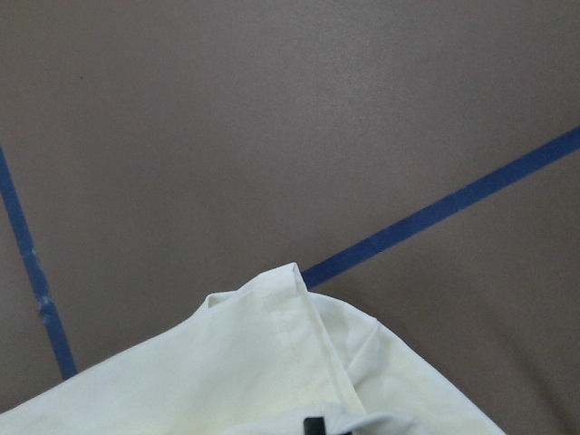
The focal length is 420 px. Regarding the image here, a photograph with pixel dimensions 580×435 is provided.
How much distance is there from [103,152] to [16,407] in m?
0.155

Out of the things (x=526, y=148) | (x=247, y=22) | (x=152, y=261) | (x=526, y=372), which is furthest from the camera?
(x=247, y=22)

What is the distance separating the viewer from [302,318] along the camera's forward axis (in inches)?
7.83

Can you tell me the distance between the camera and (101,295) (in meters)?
0.242

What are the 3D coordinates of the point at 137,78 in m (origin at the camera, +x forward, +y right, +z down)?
(0.269, -0.099, -0.089)

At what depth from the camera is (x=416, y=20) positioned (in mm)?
243

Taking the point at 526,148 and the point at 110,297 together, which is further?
the point at 110,297

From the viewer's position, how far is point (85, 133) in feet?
0.878

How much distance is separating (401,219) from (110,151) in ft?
0.594

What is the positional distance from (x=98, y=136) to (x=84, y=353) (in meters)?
0.132

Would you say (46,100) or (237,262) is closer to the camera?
(237,262)

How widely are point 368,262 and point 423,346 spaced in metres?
0.049

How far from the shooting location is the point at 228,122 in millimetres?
251

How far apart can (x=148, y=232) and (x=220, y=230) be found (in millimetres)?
45

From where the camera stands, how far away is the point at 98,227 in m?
0.252

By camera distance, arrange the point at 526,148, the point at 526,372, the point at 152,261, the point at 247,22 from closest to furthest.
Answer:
the point at 526,372
the point at 526,148
the point at 152,261
the point at 247,22

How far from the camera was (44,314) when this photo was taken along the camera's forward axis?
24.7 centimetres

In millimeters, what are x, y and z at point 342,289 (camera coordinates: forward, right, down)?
(218, 26, 38)

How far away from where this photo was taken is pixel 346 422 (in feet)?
0.581

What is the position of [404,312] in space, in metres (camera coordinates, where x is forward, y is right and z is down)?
(0.210, 0.057, 0.048)

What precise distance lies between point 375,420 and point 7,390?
0.688 feet

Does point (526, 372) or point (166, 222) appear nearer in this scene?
point (526, 372)

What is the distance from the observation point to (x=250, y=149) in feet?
0.803
